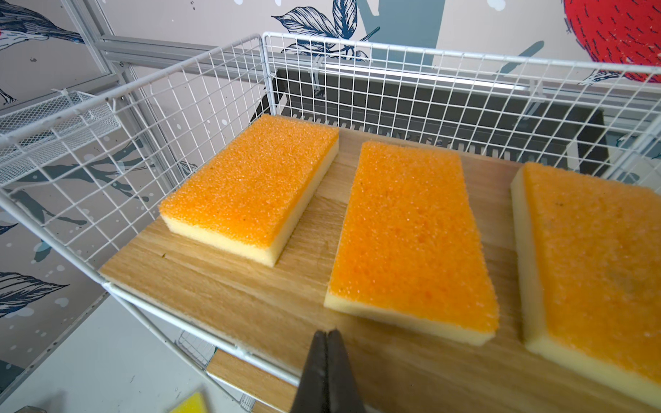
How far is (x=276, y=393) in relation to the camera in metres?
0.232

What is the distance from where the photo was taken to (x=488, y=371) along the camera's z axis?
10.1cm

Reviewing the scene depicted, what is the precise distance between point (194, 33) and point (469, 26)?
0.442m

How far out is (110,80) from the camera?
500 mm

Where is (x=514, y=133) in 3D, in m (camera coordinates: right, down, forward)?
(0.236, -0.087, 0.313)

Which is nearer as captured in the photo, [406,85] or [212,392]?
[406,85]

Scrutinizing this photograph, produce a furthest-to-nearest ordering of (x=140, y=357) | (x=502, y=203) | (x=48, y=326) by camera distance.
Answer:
(x=48, y=326)
(x=140, y=357)
(x=502, y=203)

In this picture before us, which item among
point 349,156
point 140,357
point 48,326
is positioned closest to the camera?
point 349,156

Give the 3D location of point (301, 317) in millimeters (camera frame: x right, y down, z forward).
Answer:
(-13, 49, 115)

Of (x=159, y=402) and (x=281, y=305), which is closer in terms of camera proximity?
(x=281, y=305)

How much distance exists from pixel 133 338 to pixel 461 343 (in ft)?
2.090

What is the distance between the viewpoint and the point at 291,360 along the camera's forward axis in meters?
0.103

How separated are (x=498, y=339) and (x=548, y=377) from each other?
0.019m

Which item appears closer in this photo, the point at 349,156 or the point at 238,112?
the point at 349,156

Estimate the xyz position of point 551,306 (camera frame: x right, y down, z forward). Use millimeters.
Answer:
(90, 38, 101)

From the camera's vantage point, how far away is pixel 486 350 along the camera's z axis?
0.349 feet

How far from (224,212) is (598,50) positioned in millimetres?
437

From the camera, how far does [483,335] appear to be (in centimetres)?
9.6

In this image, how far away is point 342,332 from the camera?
111 millimetres

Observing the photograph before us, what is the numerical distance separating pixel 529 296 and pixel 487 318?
37 mm

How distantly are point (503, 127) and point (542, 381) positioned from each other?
0.992ft

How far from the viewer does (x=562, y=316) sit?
0.098 meters

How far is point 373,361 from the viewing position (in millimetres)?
103
